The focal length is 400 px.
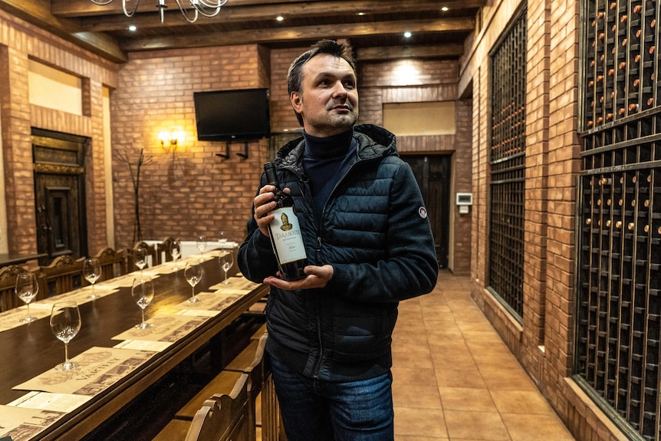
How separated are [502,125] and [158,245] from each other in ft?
12.2

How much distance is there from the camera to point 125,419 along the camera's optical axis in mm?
1995

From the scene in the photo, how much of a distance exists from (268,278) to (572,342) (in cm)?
201

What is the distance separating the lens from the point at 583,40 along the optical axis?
2.13 meters

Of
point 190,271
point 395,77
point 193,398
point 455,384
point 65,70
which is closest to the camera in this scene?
point 193,398

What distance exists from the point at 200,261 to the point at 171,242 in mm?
1006

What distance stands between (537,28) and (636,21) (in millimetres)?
1122

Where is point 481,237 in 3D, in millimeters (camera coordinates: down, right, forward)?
(197, 1762, 4691)

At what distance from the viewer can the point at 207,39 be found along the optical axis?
5.67 meters

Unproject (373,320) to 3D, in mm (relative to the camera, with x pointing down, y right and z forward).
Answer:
(273, 117, 1099)

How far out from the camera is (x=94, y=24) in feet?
16.7

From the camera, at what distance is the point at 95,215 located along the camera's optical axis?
5.87 m

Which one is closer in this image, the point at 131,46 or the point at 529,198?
the point at 529,198

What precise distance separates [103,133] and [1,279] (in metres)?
4.23

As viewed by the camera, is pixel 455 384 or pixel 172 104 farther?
pixel 172 104

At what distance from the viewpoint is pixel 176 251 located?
354 cm

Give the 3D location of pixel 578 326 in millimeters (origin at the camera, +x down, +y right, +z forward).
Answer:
(581, 1362, 2203)

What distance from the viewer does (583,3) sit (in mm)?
2115

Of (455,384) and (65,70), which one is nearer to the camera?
(455,384)

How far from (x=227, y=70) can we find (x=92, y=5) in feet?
5.82

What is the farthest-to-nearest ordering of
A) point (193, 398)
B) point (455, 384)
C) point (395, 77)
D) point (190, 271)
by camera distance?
point (395, 77) > point (455, 384) > point (190, 271) > point (193, 398)

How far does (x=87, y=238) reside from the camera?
5.85 m

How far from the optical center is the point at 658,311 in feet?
5.19
